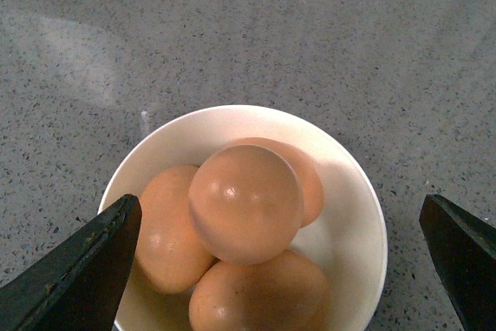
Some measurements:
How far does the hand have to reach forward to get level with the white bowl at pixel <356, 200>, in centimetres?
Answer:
4 centimetres
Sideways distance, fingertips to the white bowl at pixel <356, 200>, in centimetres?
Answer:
right by 4 centimetres
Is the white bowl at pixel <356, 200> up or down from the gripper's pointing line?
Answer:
down
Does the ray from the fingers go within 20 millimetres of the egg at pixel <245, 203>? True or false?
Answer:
true
